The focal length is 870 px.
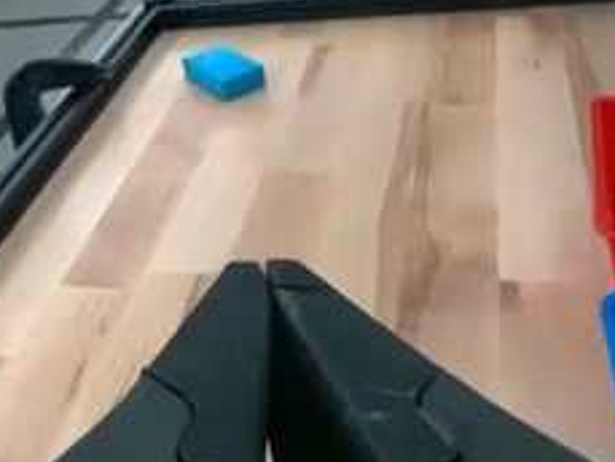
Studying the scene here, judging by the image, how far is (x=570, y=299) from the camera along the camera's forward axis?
40.6cm

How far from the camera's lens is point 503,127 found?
0.528 metres

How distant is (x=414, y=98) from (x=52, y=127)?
0.790 ft

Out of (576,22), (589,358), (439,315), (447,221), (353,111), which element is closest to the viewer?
(589,358)

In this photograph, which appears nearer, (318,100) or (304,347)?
(304,347)

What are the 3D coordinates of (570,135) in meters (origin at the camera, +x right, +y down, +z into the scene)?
(0.147, -0.055, 0.515)

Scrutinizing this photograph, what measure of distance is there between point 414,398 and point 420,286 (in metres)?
0.352

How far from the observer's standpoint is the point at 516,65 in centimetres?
59.0

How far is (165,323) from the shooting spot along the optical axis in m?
0.420

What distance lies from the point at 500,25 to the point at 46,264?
37.3 cm

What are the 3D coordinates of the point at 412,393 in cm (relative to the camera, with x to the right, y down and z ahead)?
(0.8, 1.3, 7.4)

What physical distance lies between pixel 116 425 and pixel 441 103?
51.4 centimetres

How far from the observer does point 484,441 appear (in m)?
0.067

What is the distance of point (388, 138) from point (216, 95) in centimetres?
13.9

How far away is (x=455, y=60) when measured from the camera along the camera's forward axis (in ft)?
1.997

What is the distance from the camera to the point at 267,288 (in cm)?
9.7

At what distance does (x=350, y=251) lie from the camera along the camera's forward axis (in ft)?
1.477

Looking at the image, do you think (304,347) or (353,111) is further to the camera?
(353,111)

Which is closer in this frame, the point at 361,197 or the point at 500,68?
the point at 361,197

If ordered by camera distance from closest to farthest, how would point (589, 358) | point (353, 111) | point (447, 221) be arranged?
point (589, 358), point (447, 221), point (353, 111)

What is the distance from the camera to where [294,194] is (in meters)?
0.497

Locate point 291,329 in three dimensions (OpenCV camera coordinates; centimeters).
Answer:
(-0.2, 0.9, 8.7)

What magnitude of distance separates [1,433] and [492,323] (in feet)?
0.715
